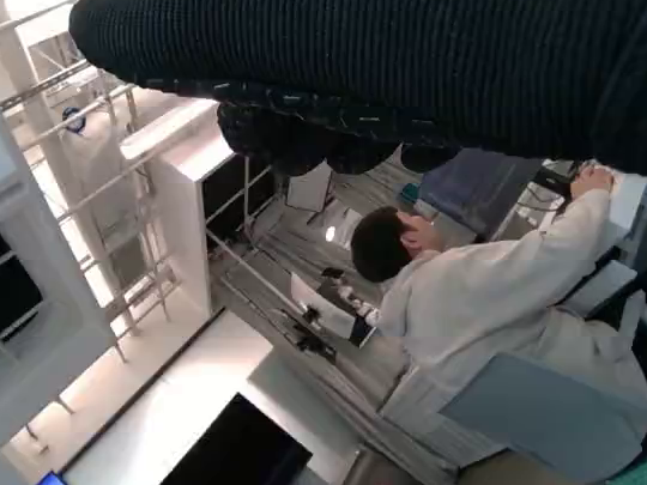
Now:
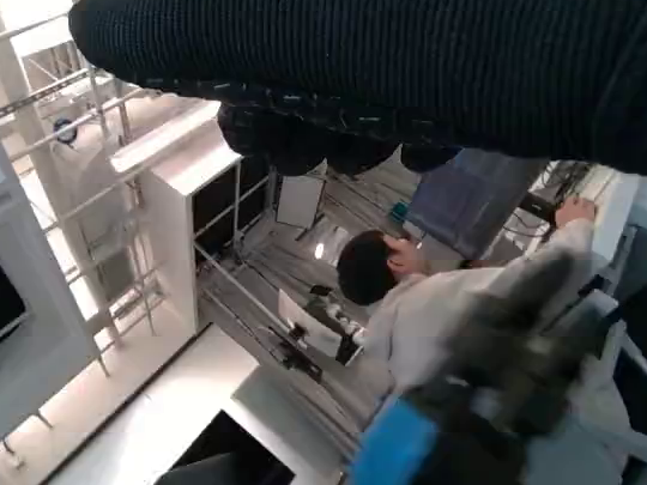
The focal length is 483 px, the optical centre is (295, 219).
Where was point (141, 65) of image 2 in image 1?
on the gripper
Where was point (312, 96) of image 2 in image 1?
on the gripper
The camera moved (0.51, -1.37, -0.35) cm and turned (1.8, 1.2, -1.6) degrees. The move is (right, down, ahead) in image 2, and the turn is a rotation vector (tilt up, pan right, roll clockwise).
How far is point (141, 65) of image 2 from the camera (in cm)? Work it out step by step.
Match in image 1: it moves with the camera, so can't triangulate
Depth ~ 8.1 cm
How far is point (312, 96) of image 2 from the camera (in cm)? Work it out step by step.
Match in image 1: it moves with the camera, so can't triangulate
Depth ~ 7.1 cm
